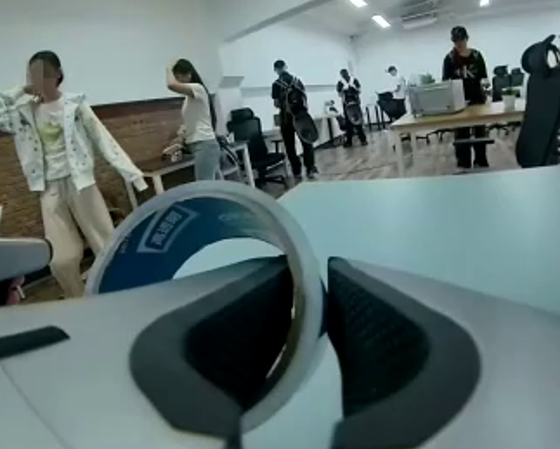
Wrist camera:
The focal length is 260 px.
The real-world distance between the spot at pixel x=302, y=51 and the spot at pixel x=71, y=32 is approximately 4.04 meters.
The camera sees the spot at pixel x=137, y=196 at a depth of 2.72 meters.
Comparing how far the spot at pixel x=370, y=245 and the spot at pixel x=71, y=32 are from the camera, the nearer is the spot at pixel x=370, y=245.
Comparing the spot at pixel x=276, y=117 with the spot at pixel x=120, y=84, the nearer to the camera is the spot at pixel x=120, y=84.
Of the spot at pixel x=302, y=51 and the spot at pixel x=137, y=73, the camera is farther from the spot at pixel x=302, y=51.
